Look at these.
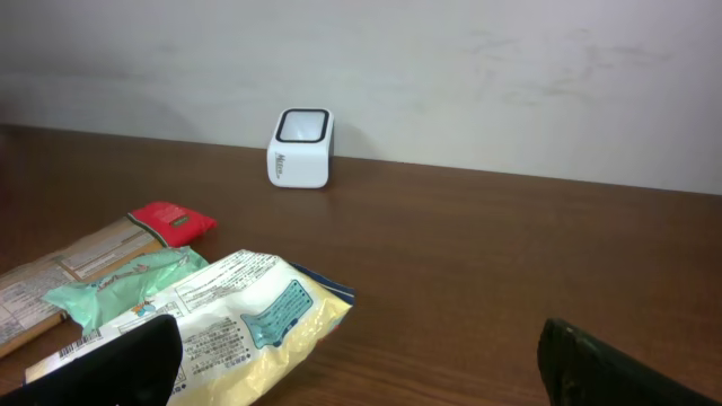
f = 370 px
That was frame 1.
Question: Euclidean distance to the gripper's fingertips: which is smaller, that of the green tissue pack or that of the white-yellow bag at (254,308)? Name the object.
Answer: the white-yellow bag

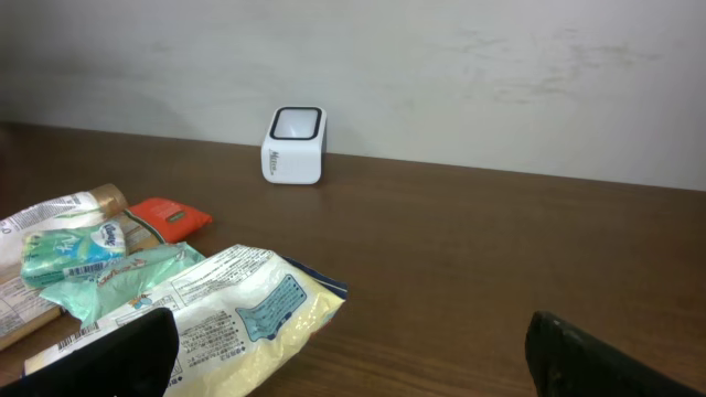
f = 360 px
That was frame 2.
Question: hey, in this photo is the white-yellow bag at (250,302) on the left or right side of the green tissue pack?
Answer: right

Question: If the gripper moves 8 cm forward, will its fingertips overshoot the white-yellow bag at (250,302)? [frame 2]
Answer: no

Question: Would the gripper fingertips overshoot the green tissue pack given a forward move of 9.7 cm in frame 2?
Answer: no

